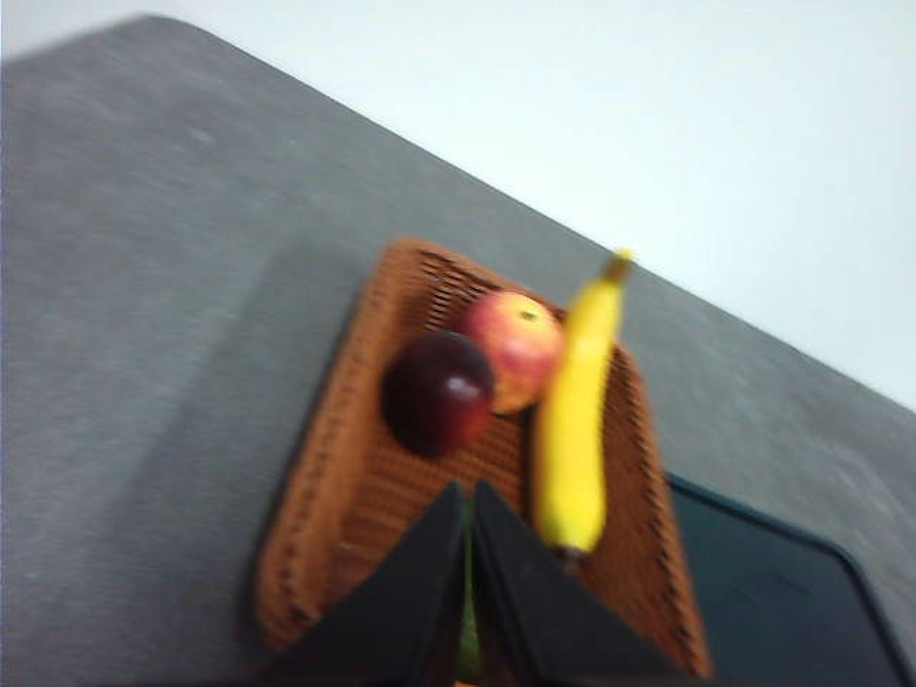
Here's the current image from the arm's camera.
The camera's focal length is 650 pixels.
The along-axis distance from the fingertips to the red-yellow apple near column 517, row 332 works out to 253mm.
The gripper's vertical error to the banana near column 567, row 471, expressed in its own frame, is 118mm down.
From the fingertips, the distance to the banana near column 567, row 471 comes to 241mm.
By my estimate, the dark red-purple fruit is 333mm from the camera.
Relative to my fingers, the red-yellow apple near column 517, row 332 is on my right.
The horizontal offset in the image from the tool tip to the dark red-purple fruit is 17mm left.
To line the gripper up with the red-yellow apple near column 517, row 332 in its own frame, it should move 28mm right and 56mm down.
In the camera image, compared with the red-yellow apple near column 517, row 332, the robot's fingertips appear lower.
